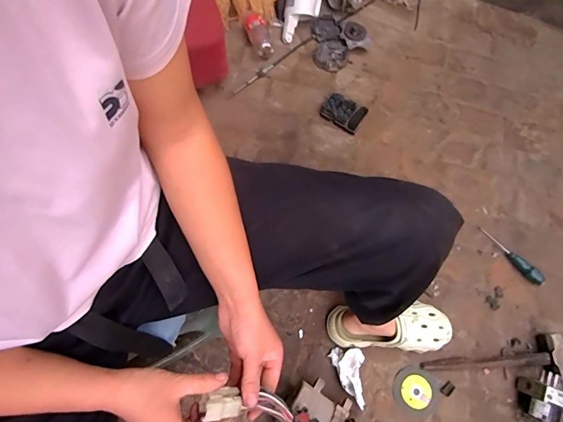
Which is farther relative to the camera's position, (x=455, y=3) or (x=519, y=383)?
(x=455, y=3)

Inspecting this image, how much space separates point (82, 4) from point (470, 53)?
4.475 feet

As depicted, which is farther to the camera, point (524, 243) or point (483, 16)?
point (483, 16)

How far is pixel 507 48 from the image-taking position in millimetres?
1265

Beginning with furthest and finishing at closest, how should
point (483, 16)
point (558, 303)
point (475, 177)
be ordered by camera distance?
point (483, 16)
point (475, 177)
point (558, 303)

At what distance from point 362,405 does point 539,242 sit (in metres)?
0.629

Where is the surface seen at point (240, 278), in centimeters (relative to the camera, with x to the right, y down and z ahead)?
(-4.8, 8.0, 44.4)

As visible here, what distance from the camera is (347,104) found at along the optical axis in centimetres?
106.3

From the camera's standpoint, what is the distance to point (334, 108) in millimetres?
1064

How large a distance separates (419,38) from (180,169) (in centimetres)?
118.0

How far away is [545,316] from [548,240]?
0.203 metres

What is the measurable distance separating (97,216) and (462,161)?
102.8cm

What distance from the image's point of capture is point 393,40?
126.1 centimetres

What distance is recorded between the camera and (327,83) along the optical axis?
1.158m

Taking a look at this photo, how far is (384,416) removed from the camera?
79.9 cm

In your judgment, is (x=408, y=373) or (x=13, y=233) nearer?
(x=13, y=233)

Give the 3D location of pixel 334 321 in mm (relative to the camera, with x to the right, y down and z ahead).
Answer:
(119, 252, 846)

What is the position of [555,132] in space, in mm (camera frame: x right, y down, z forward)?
(826, -236, 1127)

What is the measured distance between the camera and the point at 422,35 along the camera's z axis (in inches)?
50.54

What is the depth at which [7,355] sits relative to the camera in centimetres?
34.9

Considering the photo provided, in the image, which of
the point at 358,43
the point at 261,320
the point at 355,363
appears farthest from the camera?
the point at 358,43

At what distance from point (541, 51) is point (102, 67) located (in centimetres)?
151.0

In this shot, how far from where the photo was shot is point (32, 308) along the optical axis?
0.939ft
